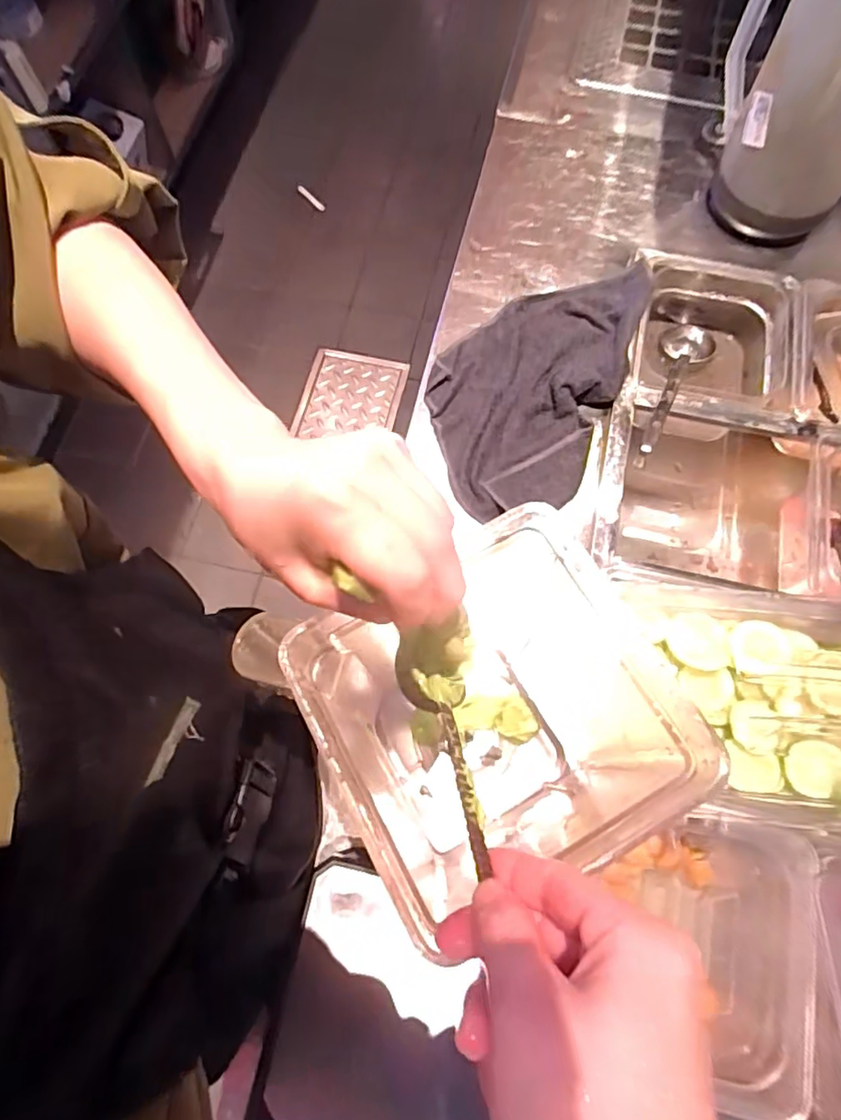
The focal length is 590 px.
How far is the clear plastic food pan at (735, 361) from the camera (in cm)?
60.1
